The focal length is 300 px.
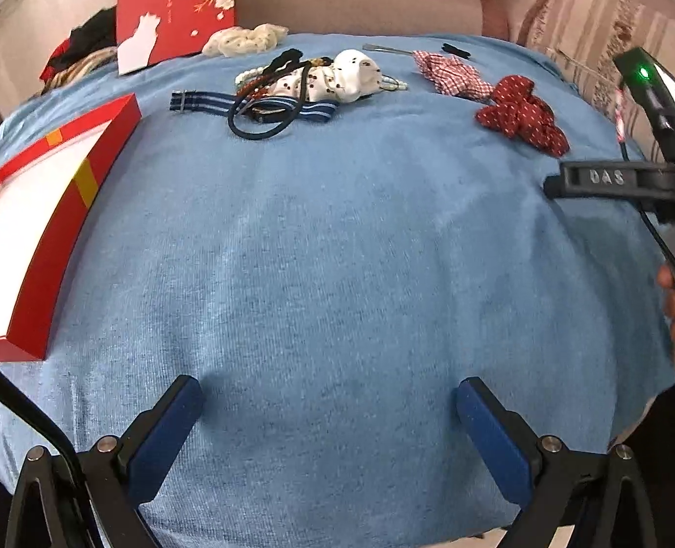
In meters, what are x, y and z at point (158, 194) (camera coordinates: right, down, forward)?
(-0.112, -0.052, 0.161)

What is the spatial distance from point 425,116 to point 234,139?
0.520 ft

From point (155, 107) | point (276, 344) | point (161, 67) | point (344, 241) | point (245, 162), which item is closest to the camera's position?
point (276, 344)

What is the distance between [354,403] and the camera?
0.10 m

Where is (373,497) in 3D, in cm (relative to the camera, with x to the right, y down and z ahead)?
(1.3, 7.8, 8.3)

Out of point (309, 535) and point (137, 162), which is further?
point (137, 162)

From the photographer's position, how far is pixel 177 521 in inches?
2.80

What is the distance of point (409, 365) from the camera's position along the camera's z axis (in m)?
0.11

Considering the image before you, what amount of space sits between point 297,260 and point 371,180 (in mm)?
71

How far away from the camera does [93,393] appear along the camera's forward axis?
3.68 inches

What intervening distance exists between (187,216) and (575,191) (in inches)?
8.83

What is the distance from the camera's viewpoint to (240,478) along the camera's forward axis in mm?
84

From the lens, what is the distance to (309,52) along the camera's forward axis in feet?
1.04

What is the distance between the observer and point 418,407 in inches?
4.00

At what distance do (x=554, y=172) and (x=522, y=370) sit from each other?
0.609 ft

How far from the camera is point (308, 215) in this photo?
15.2 cm

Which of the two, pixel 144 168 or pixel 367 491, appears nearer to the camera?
pixel 367 491

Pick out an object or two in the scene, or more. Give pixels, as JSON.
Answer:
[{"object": "red gift box", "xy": [39, 218]}]
